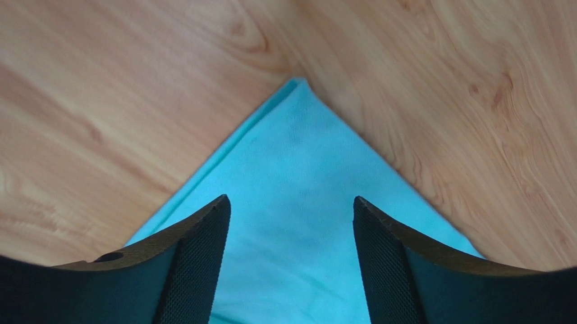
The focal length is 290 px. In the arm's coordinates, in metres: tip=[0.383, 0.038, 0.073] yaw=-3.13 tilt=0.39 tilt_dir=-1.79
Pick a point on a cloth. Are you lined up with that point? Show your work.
Cloth: pixel (293, 165)
Spot straight below the gripper: (283, 149)
Gap right in the picture ≈ 0.007 m
Gap up in the picture ≈ -0.014 m
Picture right, in the arm's axes = (cos(yaw), sin(yaw)) = (cos(-3.13), sin(-3.13)) = (-1.000, -0.012)
Picture up, in the arm's axes = (-sin(yaw), cos(yaw)) = (0.012, -1.000)
Move = gap right × picture right + gap up × picture up = 0.007 × (-1.000, -0.012) + (-0.014) × (0.012, -1.000) = (-0.007, 0.014) m
Goal = tip + move = (0.383, 0.038) + (-0.007, 0.014) = (0.376, 0.052) m
Distance to move = √((-0.007)² + 0.014²) = 0.016 m
Lined up (within 0.02 m)? 0.016 < 0.02, so yes
